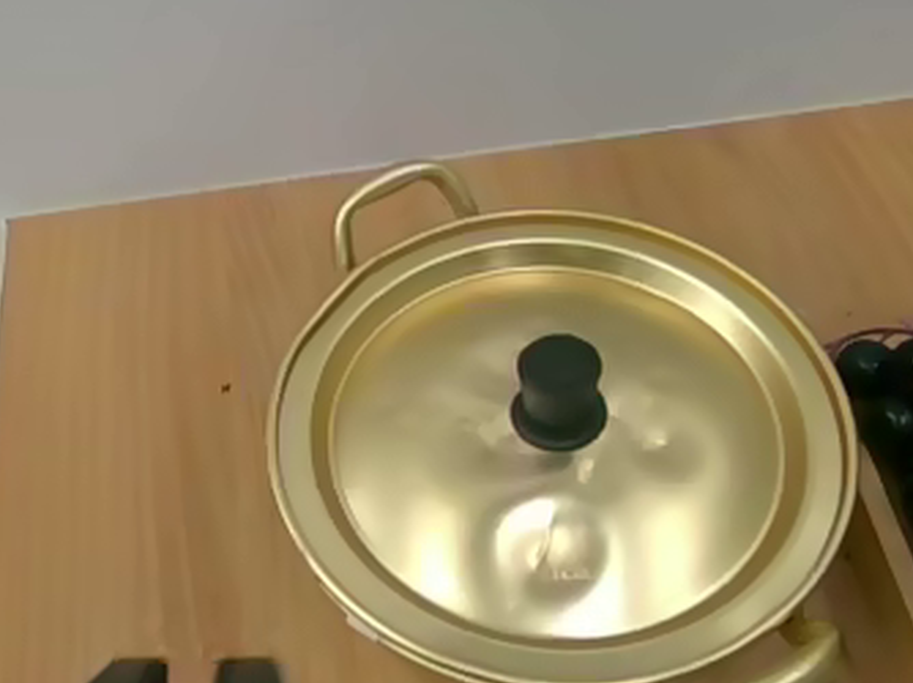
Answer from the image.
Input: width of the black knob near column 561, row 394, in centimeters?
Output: 2.2 cm
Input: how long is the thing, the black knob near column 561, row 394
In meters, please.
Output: 0.034 m
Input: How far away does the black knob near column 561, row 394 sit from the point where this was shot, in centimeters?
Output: 29.2 cm
